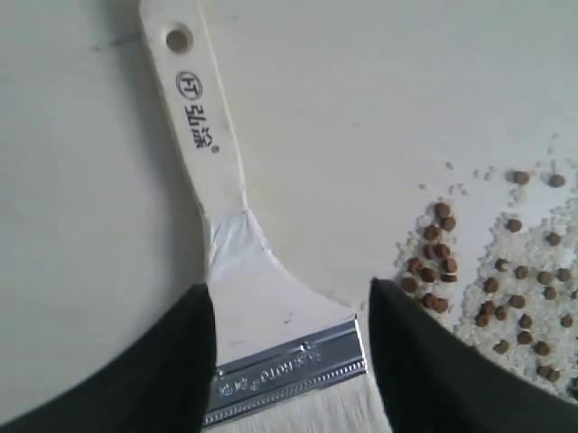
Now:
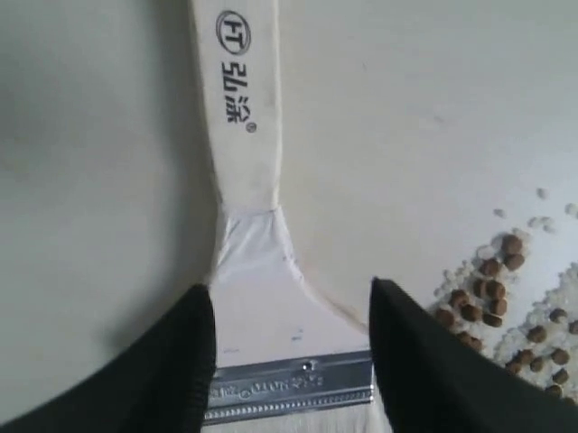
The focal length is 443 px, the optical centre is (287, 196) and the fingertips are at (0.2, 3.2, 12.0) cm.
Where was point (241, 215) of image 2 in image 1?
[221, 218]
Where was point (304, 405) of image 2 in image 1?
[310, 385]
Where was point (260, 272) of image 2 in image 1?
[246, 265]
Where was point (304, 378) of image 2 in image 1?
[304, 358]
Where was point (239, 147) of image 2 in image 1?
[209, 166]
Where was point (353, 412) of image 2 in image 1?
[354, 385]
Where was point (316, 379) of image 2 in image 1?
[315, 356]
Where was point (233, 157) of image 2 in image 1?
[206, 174]
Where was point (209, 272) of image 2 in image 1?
[203, 275]
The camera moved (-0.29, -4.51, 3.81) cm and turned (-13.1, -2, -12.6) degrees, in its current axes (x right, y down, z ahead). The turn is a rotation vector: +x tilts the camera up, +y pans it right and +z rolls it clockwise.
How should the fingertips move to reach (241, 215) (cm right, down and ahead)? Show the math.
In image 1: (221, 218)
Lens distortion: small
Corrected for the turn = (221, 218) rotated by (13.1, 2, 12.6) degrees = (244, 103)
Disparity in y = 103 - 215 = -112 px
Pixels from centre = 103 - 196 = -93 px
Depth = (focal length * move down - pixels from centre * move ahead) / disparity = (443 * (-4.51) - (-93) * 3.81) / (-112) = (-1997.93 - (-354.33)) / (-112) = -1643.6 / (-112) = 14.7 cm
Right of the camera = (x - centre x) * depth / focal length = (241 - 287) * 14.7 / 443 = -1.5 cm
Down from the camera = (y - centre y) * depth / focal length = (215 - 196) * 14.7 / 443 = 0.6 cm
Offset = (right, down, depth) - fingertips = (-1.5, 0.6, 14.7) - (0.2, 3.2, 12.0) = (-1.7, -2.6, 2.7) cm
Would closing now pinch that exact spot? no
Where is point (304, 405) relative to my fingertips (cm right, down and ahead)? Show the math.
In image 1: (310, 385)
Lens distortion: small
Corrected for the turn = (310, 385) rotated by (13.1, 2, 12.6) degrees = (295, 277)
Disparity in y = 277 - 405 = -128 px
Pixels from centre = 277 - 196 = 81 px
Depth = (focal length * move down - pixels from centre * move ahead) / disparity = (443 * (-4.51) - 81 * 3.81) / (-128) = (-1997.93 - 308.61) / (-128) = -2306.54 / (-128) = 18.0 cm
Right of the camera = (x - centre x) * depth / focal length = (304 - 287) * 18.0 / 443 = 0.7 cm
Down from the camera = (y - centre y) * depth / focal length = (405 - 196) * 18.0 / 443 = 8.5 cm
Offset = (right, down, depth) - fingertips = (0.7, 8.5, 18.0) - (0.2, 3.2, 12.0) = (0.5, 5.3, 6.0) cm
Would closing now pinch that exact spot? no
